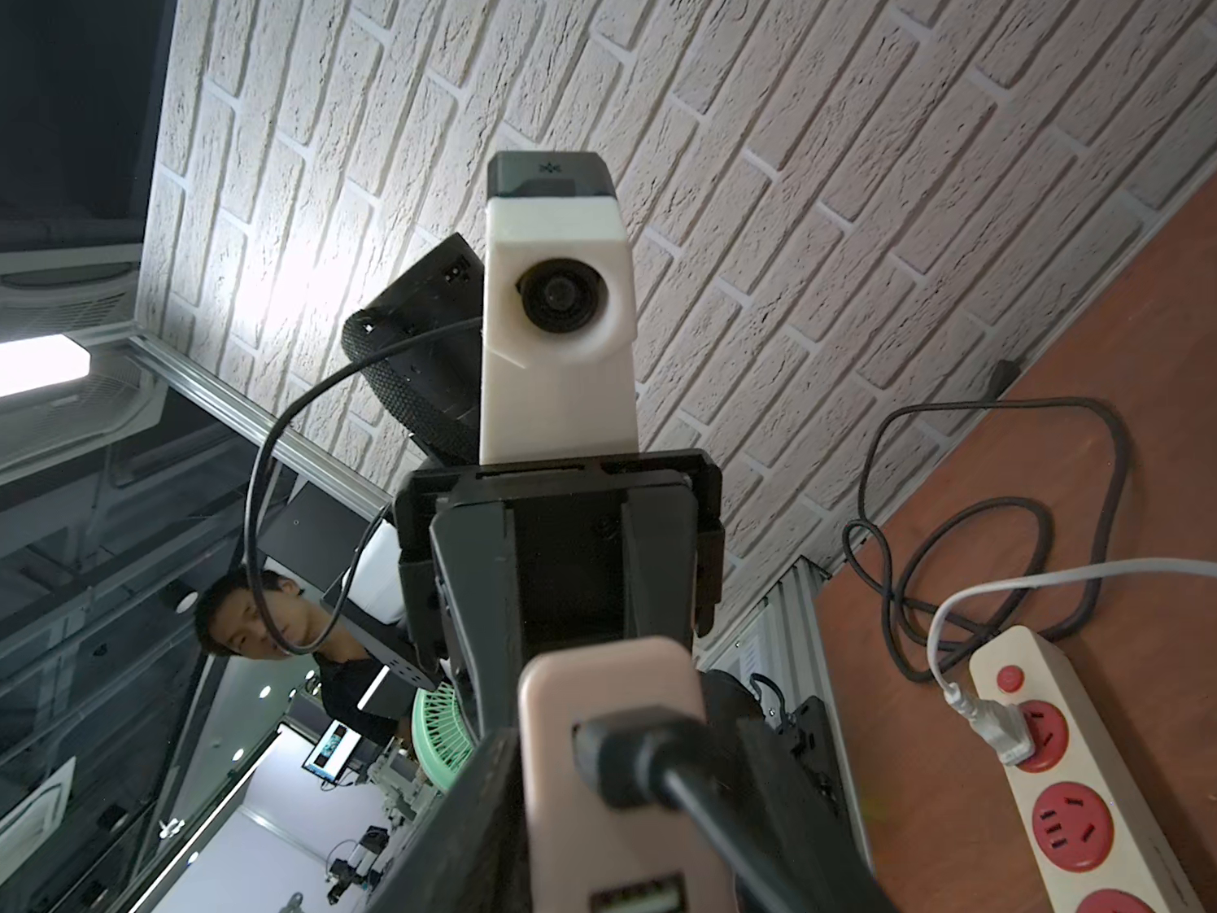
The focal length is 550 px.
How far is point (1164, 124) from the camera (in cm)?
48.0
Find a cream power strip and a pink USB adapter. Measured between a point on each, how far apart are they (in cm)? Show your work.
Cream power strip: at (1077, 779), depth ≈ 26.9 cm
Pink USB adapter: at (591, 847), depth ≈ 7.1 cm
Gap in the image plane ≈ 24.8 cm
Depth gap = 26.9 − 7.1 = 19.8 cm
Distance = √(gap in the image plane² + depth gap²) = √(24.8² + 19.8²) = 31.7 cm
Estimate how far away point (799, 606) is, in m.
0.657
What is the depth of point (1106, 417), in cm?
39.1
